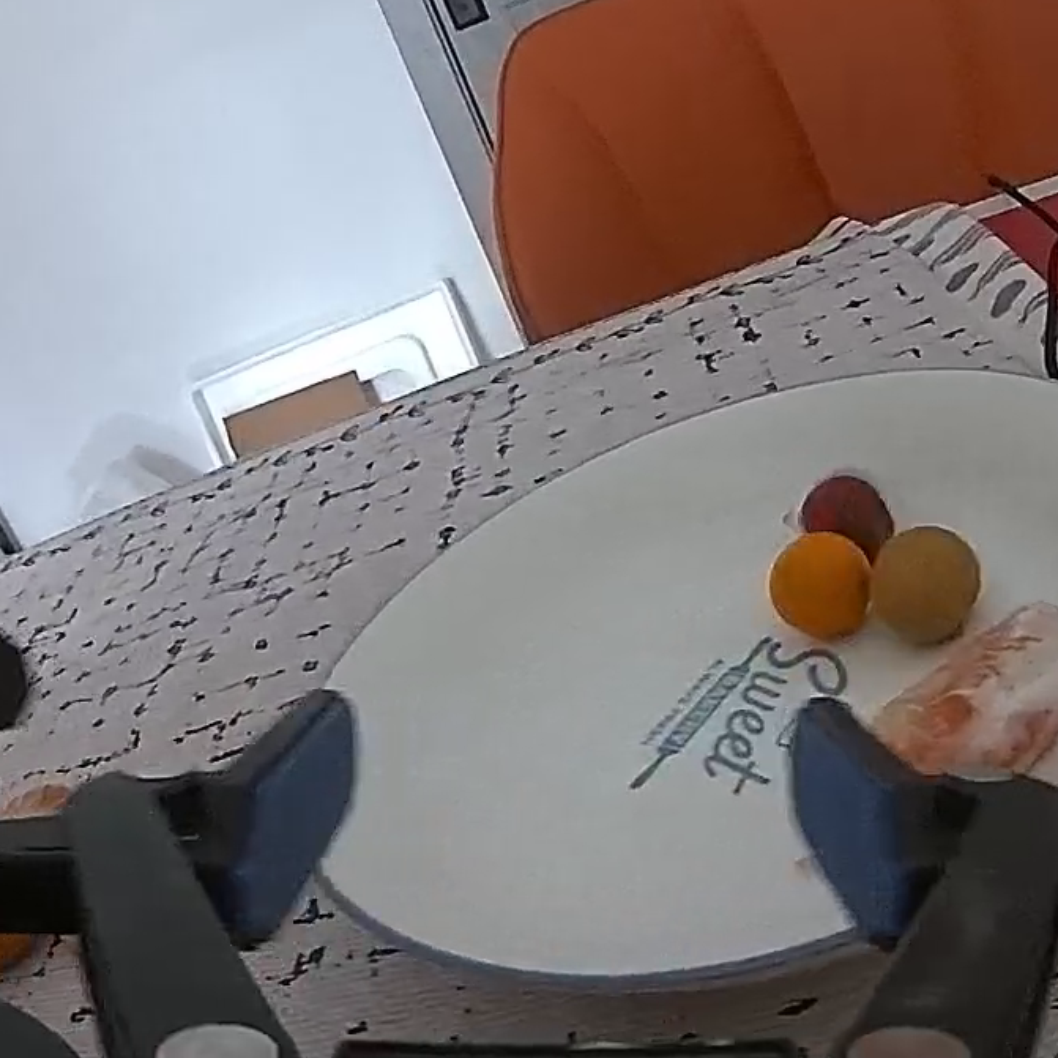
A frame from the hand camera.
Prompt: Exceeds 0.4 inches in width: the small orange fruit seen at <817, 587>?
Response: Yep

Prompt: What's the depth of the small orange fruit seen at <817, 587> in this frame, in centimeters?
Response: Around 26.3 centimeters

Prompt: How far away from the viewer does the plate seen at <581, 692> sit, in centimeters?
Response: Around 29.4 centimeters

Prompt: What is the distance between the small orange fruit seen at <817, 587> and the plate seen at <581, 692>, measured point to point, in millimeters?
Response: Around 69 millimeters

